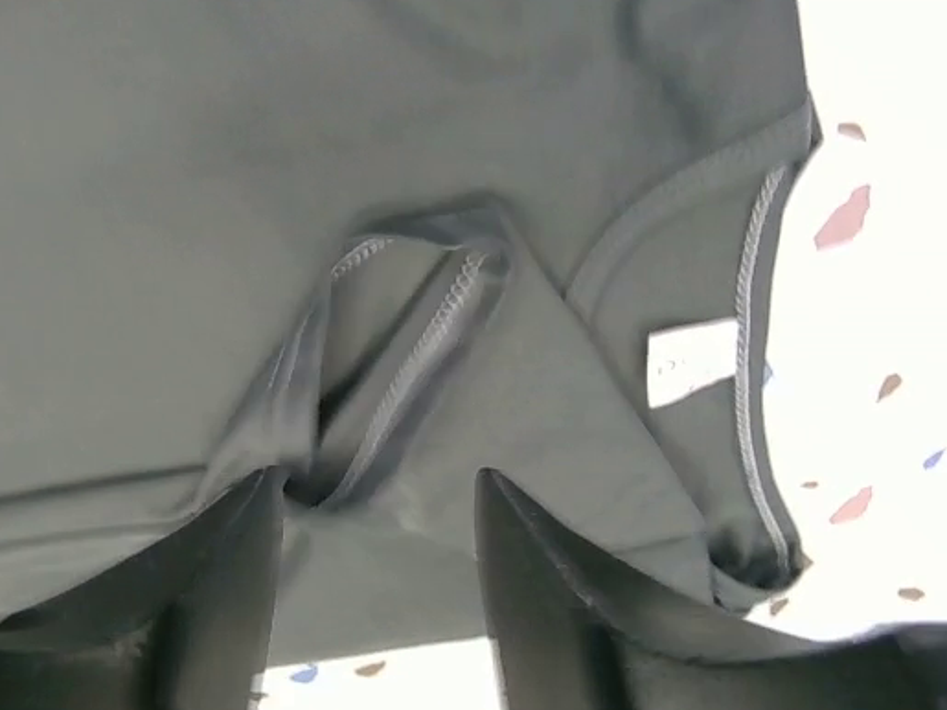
Input: Do you know how far the fingertips are from the grey cloth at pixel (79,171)?
Output: 14.3 cm
